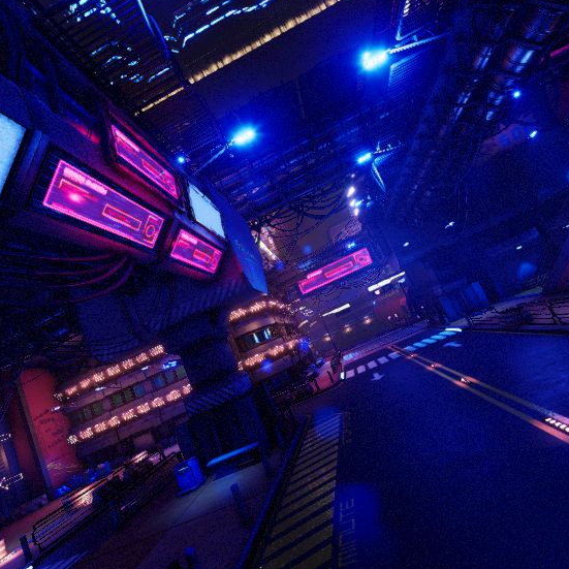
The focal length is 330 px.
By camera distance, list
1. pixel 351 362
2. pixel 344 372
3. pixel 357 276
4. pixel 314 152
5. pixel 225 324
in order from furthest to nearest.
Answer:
1. pixel 357 276
2. pixel 351 362
3. pixel 344 372
4. pixel 314 152
5. pixel 225 324

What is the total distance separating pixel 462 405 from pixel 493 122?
14.4 meters

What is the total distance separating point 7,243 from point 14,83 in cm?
553

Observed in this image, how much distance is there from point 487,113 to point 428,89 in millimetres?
3292

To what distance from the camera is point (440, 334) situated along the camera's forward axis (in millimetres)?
29406

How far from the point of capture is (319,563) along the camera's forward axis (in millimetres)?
6333

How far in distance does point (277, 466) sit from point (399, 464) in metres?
5.38

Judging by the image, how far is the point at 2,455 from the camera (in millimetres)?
29511

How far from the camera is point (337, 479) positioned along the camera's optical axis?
9.63m

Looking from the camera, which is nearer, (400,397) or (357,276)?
(400,397)

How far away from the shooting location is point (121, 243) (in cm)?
931

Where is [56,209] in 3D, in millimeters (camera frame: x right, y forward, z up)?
(-4838, 7193, 1579)

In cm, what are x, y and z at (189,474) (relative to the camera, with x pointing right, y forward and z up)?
(-419, 1430, -843)

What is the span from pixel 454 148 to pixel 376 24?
1970 inches

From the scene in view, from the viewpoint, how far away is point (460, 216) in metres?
34.7

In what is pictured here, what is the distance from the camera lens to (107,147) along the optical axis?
7905 mm

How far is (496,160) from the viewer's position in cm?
3438

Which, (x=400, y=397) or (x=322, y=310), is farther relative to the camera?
(x=322, y=310)

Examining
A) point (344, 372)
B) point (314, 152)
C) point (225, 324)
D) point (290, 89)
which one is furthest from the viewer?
point (344, 372)

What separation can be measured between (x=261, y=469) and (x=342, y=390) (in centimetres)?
1114

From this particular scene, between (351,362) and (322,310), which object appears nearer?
(351,362)

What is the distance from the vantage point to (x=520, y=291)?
1251 inches

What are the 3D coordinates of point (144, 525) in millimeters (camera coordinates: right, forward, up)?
(-5397, 12397, -9292)
